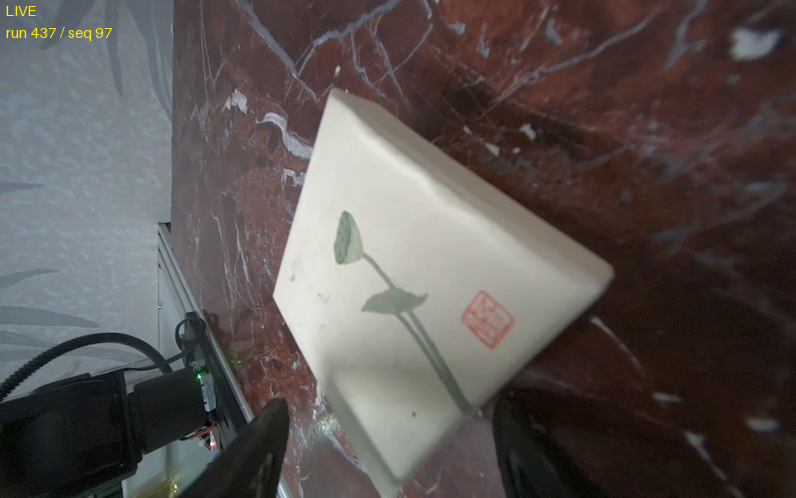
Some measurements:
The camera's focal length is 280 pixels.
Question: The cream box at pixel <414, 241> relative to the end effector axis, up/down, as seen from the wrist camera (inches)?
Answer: Up 2.3 in

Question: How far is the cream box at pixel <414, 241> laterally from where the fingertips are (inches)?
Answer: Right 0.2 in

